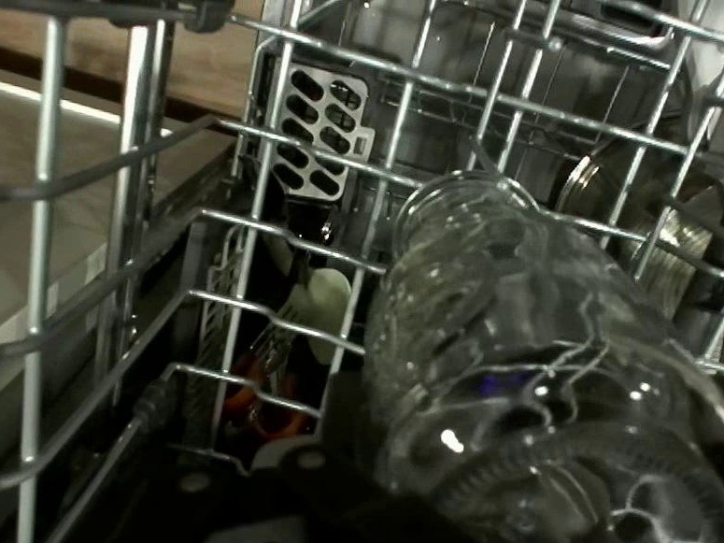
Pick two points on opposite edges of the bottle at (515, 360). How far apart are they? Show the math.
Actual span ~ 7.1 cm
Edges: (365, 358), (693, 364)
Span in the image = sqrt((693 - 365)**2 + (364 - 358)**2) = 328 px
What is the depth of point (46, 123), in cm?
15.6
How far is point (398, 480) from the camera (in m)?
0.13
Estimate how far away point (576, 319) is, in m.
0.14
